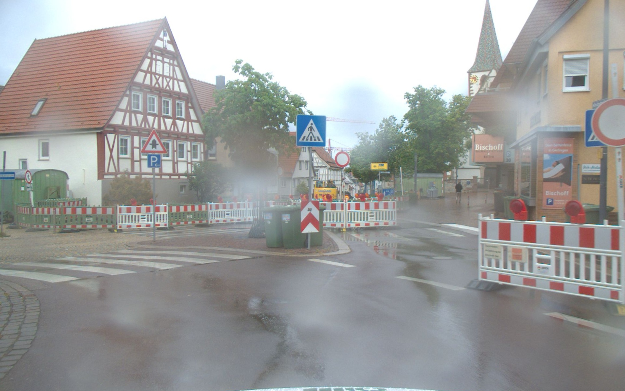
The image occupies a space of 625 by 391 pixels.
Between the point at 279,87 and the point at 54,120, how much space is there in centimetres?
2158

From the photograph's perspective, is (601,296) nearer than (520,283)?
Yes

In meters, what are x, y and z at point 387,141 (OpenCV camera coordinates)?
(5.36, -3.74, 40.55)

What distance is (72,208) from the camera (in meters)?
21.7

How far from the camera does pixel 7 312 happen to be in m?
6.75

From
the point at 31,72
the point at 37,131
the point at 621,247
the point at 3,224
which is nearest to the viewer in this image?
the point at 621,247

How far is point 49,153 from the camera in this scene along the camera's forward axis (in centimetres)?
3210

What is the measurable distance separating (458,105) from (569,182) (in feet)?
144

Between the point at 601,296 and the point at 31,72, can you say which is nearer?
the point at 601,296

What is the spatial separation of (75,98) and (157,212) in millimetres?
14298

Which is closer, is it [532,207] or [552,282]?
[552,282]

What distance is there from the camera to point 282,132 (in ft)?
56.5

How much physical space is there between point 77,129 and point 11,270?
21.5m

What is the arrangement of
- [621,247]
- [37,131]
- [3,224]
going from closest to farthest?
[621,247] < [3,224] < [37,131]

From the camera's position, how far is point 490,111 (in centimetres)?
3322

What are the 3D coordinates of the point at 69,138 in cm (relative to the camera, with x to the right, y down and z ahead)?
(-1474, -302, 3121)

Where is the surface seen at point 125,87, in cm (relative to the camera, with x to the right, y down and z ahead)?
(-1141, -591, 3120)

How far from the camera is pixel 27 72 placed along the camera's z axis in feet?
123

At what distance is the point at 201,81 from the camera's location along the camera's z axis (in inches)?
1835

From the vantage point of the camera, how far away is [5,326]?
19.8 feet

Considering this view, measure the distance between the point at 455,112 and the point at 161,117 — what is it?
35434 millimetres

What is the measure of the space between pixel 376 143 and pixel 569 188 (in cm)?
2363

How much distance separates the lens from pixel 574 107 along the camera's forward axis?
1800cm
